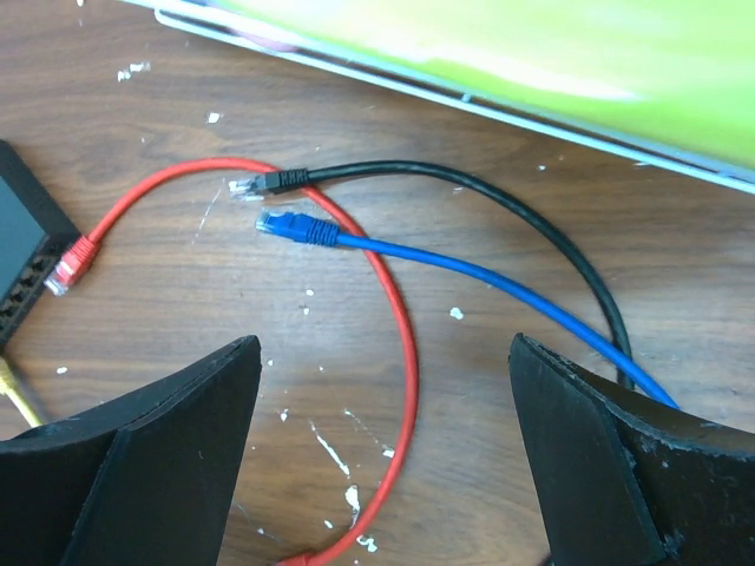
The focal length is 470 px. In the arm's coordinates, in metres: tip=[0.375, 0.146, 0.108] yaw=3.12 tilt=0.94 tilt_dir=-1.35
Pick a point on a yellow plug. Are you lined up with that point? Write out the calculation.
Yellow plug: pixel (8, 386)
Going straight down, the gripper lands at: (442, 328)
Error right in the picture ≈ -0.299 m
Error up in the picture ≈ -0.044 m
Picture right, in the arm's axes = (cos(yaw), sin(yaw)) = (cos(3.12), sin(3.12)) = (-1.000, 0.022)
Picture up, in the arm's axes = (-sin(yaw), cos(yaw)) = (-0.022, -1.000)
Move = error right × picture right + error up × picture up = -0.299 × (-1.000, 0.022) + (-0.044) × (-0.022, -1.000) = (0.300, 0.037) m
Target = tip + move = (0.375, 0.146) + (0.300, 0.037) = (0.675, 0.183) m
Distance to move = √(0.300² + 0.037²) = 0.302 m
Lined up (within 0.02 m)? 0.302 ≥ 0.02, so no
